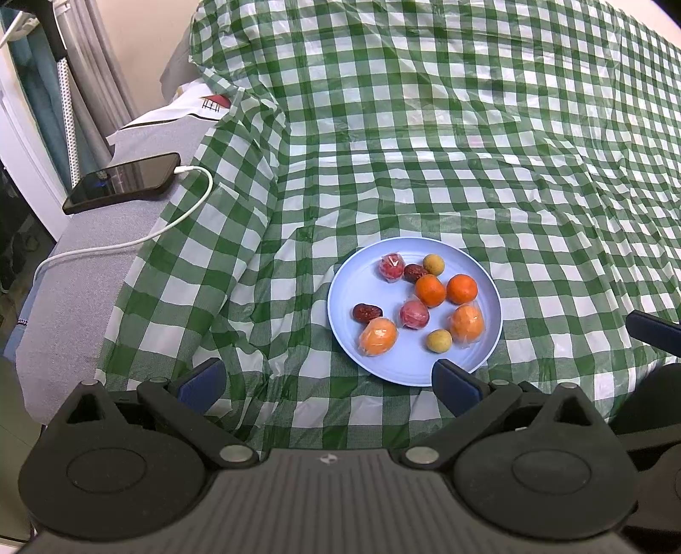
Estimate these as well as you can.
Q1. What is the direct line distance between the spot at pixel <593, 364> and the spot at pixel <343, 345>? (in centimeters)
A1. Roughly 30.6 centimeters in a straight line.

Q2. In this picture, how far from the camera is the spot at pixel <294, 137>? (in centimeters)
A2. Somewhere near 61.1 centimeters.

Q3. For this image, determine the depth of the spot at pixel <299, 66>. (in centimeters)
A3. Roughly 52.7 centimeters from the viewpoint.

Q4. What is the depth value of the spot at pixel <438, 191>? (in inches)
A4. The depth is 19.2 inches.

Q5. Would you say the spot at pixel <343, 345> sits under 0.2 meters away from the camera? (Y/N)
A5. N

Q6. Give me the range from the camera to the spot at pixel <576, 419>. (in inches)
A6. 2.6 inches.

